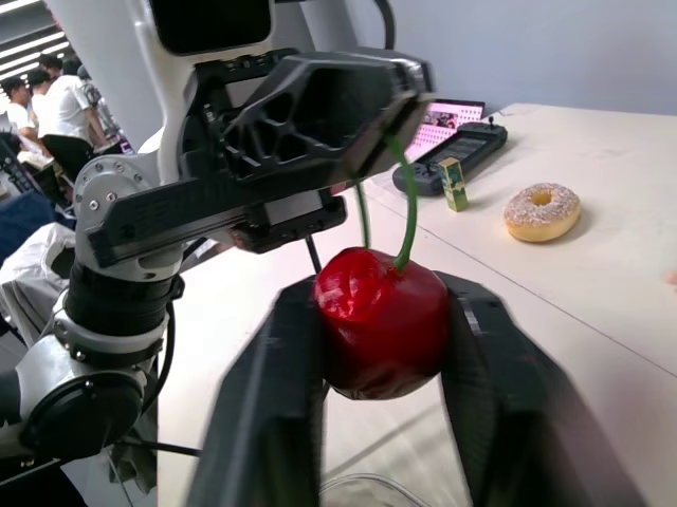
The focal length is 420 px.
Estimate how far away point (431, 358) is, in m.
0.077
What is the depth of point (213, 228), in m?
0.124
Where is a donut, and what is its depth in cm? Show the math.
Location: (544, 210)
Opposite edges: (508, 227), (577, 197)
Size in the image = √((577 − 508)² + (227 − 197)²) = 75 px
Real size ≈ 8.0 cm
Distance from the camera = focal length × real size ÷ size in the image = 420 × 8.0 ÷ 75 = 44.8 cm
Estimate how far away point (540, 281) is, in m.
0.402
